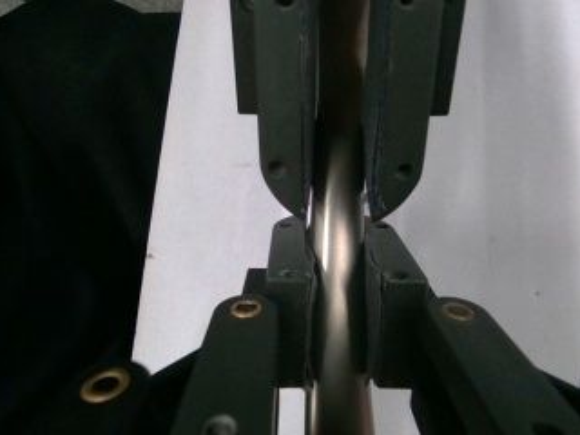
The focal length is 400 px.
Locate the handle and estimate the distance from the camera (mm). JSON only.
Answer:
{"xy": [338, 232], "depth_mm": 84}

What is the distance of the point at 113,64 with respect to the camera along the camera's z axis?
0.723 feet

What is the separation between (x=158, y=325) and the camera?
132 mm

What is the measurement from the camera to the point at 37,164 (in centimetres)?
20.3

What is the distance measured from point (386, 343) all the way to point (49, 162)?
0.202 m

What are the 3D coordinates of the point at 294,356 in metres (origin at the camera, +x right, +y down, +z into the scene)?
(0.001, 0.026, 0.074)

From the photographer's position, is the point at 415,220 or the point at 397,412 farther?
the point at 415,220

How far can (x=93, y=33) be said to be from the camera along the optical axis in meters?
0.227

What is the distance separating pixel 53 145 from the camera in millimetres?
207

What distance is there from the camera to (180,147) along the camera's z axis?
5.83 inches

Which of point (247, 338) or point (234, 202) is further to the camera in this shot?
point (234, 202)

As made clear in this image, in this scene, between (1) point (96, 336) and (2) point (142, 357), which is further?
(1) point (96, 336)

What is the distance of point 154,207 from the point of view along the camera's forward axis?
5.60 inches

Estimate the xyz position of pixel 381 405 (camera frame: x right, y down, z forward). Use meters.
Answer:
(0.024, 0.050, 0.105)

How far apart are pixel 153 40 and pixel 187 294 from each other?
0.544 feet

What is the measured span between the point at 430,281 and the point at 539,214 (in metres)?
0.046

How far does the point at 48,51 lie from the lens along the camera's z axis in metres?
0.221

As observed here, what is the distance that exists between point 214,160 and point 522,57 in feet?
0.410
